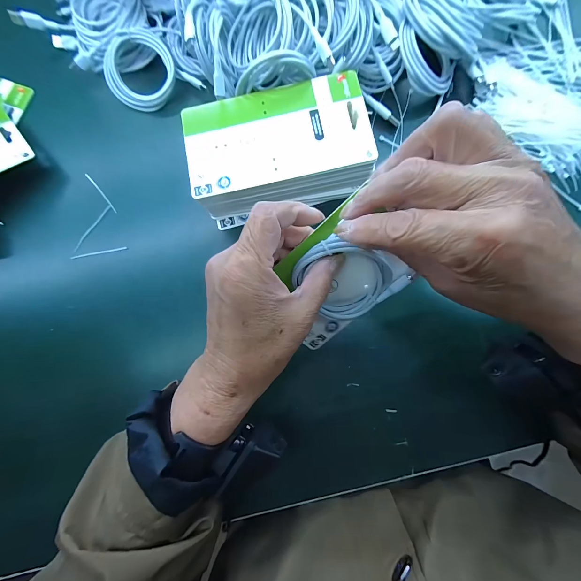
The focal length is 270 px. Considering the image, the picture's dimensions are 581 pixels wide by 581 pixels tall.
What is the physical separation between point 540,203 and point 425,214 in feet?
0.16

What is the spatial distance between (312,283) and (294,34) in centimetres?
25.3

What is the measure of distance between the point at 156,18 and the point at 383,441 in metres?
0.54

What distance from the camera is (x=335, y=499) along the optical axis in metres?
0.26

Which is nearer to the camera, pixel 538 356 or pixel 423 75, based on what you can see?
pixel 538 356

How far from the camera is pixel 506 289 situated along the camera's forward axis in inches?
5.58

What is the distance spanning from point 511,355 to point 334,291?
13.7cm

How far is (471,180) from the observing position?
13.3 centimetres

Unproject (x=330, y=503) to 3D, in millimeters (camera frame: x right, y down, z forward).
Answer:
(37, 201, 257)

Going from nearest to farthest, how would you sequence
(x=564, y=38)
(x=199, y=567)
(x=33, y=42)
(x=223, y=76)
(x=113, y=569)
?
(x=113, y=569) → (x=199, y=567) → (x=223, y=76) → (x=564, y=38) → (x=33, y=42)

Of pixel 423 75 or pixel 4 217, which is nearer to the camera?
pixel 423 75

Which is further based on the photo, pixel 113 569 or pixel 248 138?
pixel 248 138

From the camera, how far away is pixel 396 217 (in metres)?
0.15

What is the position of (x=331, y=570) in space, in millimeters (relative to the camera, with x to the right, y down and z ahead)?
(32, 218, 212)

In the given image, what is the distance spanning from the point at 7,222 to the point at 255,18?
1.204ft

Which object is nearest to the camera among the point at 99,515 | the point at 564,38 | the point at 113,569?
the point at 113,569

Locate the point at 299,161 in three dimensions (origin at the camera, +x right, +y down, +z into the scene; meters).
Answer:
(0.008, -0.124, 0.261)

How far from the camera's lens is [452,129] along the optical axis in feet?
0.46

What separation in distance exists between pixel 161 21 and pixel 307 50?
202mm

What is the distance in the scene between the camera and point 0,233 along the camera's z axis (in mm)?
328

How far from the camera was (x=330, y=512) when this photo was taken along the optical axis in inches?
9.85

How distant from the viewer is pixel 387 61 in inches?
11.57

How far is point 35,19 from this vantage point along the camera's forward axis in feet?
1.06
